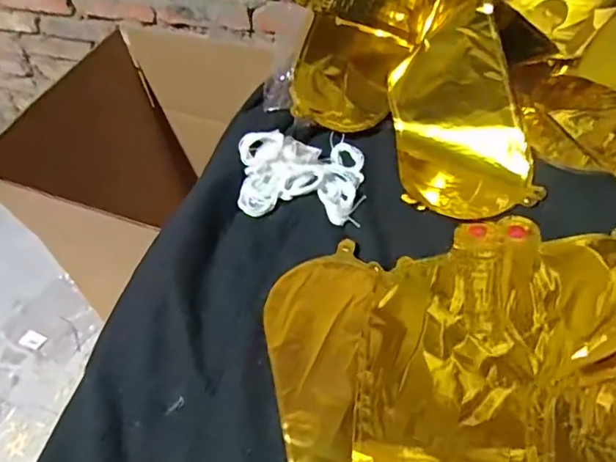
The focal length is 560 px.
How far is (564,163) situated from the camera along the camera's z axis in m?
0.552

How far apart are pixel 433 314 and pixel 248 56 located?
89.6 cm

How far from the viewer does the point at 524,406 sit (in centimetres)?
40.7

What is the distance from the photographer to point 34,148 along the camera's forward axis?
3.230 feet

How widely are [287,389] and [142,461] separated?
0.392 feet

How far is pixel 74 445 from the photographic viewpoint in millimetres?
429

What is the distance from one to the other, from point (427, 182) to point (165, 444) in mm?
331

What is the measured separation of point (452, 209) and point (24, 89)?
1.410 meters

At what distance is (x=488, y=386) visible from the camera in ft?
1.370

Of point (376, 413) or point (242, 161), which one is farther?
point (242, 161)

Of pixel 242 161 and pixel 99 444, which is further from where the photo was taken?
pixel 242 161

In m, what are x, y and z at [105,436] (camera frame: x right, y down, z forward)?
(-0.155, 0.157, 0.431)

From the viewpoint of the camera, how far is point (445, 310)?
0.454 metres

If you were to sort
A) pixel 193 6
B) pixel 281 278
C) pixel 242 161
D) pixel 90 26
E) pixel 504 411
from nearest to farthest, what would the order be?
pixel 504 411
pixel 281 278
pixel 242 161
pixel 193 6
pixel 90 26

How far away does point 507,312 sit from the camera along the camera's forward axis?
450 millimetres

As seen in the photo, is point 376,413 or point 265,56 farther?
point 265,56

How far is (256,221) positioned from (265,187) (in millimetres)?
36

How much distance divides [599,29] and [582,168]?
174 millimetres

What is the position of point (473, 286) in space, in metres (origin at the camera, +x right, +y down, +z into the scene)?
(0.136, 0.046, 0.464)

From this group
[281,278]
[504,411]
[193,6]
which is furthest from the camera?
[193,6]

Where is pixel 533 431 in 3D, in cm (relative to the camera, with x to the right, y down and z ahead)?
(15.9, 14.1, 39.6)

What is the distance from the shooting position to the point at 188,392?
44.9cm

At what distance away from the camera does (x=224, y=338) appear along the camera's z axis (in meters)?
0.477
